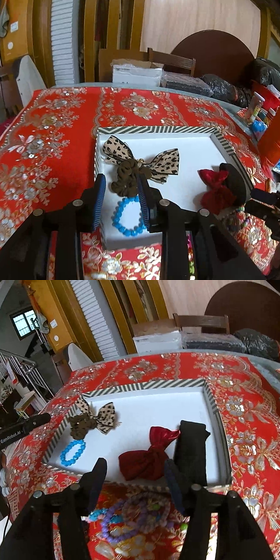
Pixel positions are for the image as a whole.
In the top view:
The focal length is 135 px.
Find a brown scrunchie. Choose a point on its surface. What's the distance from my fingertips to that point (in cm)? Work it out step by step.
Where the fingertips would meet: at (121, 177), depth ~ 13.1 cm
Brown scrunchie: at (125, 182), depth ~ 20.2 cm
Ahead = object depth - fingertip depth = 20.2 - 13.1 = 7.1 cm
Right of the fingertips ~ 0.5 cm
Down from the fingertips ~ 2.6 cm
Distance = sqrt(ahead**2 + right**2 + down**2) = sqrt(7.1**2 + 0.5**2 + 2.6**2) = 7.6 cm
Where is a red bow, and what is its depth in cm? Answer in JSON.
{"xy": [217, 188], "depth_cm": 20.2}
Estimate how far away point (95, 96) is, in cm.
46.6
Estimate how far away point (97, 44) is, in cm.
86.6
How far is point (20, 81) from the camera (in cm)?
74.5
